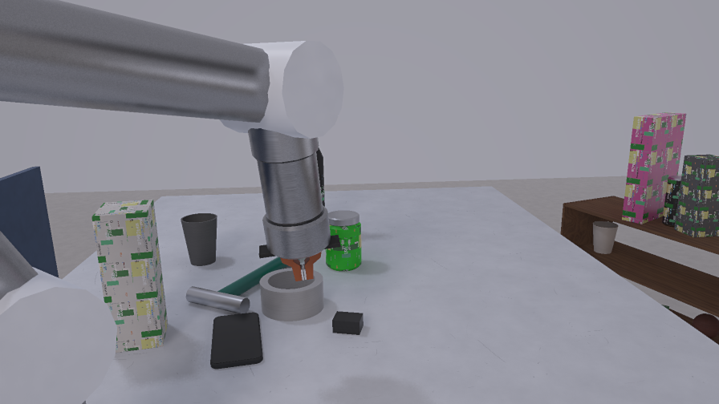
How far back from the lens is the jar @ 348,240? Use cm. 98.4 centimeters.
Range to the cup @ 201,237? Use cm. 102.0 centimeters.
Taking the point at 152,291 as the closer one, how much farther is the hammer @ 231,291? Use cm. 15.4 centimeters.
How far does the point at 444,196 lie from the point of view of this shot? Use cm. 155.7 centimeters.
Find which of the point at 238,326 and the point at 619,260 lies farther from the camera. The point at 619,260.
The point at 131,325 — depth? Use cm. 72.2 centimeters.
